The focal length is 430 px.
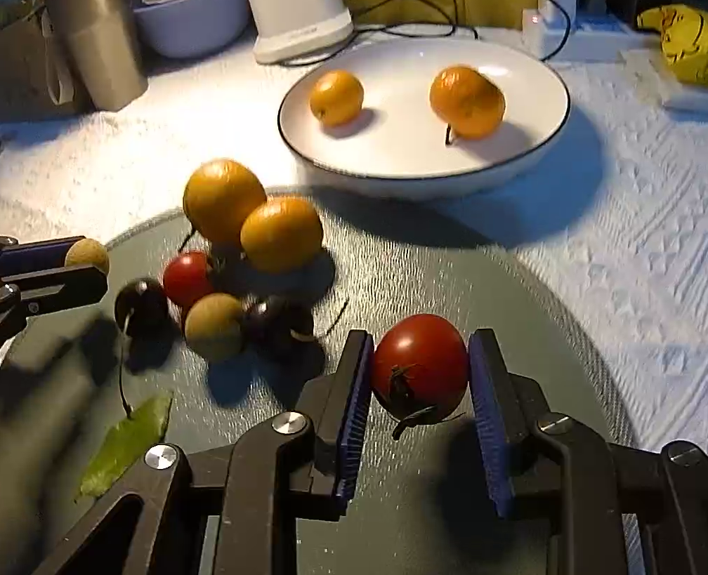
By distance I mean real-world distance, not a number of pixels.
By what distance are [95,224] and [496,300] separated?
0.257 metres

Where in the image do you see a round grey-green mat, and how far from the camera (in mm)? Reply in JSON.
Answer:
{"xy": [496, 289], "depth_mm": 175}

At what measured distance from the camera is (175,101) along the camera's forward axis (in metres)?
0.352

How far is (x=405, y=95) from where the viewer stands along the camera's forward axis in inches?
10.93

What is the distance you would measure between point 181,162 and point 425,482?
0.259m

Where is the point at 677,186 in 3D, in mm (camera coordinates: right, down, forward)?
(181, -52, 189)

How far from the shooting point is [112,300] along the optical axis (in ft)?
0.692

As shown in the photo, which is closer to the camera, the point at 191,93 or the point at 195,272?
the point at 195,272

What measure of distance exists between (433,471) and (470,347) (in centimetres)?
5.0

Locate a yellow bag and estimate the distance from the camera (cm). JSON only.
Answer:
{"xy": [707, 43], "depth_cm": 18.5}

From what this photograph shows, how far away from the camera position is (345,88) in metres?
0.248

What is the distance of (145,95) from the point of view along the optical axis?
0.377 metres

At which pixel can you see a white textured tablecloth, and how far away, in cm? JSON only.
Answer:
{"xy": [672, 261], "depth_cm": 16.3}

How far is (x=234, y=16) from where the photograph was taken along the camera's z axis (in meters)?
0.383

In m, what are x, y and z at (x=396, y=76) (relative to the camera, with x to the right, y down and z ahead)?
(0.028, -0.153, 0.289)

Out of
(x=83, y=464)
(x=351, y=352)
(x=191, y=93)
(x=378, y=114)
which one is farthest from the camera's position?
(x=191, y=93)

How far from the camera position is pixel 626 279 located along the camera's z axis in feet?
0.540

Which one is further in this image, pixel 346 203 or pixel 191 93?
pixel 191 93

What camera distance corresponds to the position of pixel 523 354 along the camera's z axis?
6.06 inches

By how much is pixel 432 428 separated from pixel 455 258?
0.079 metres

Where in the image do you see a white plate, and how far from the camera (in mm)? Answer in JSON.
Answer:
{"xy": [539, 152], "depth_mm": 187}

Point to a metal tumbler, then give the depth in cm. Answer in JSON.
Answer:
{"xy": [96, 29], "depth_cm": 29.7}

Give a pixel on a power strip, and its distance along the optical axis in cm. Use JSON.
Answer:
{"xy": [595, 33], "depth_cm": 27.2}
